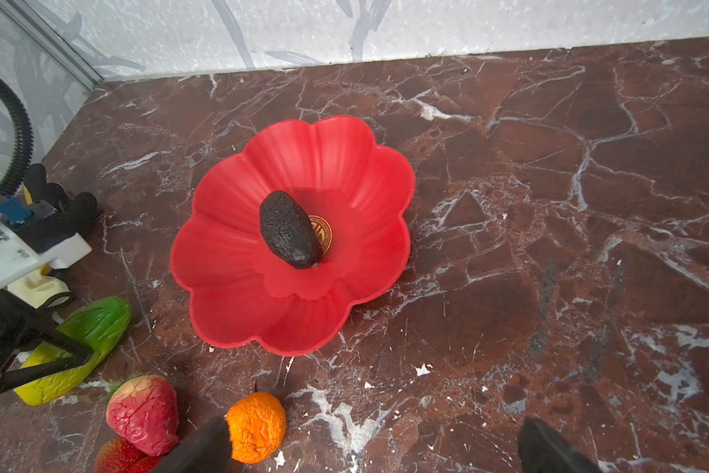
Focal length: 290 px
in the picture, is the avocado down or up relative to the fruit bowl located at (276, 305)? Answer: up
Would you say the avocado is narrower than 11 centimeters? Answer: yes
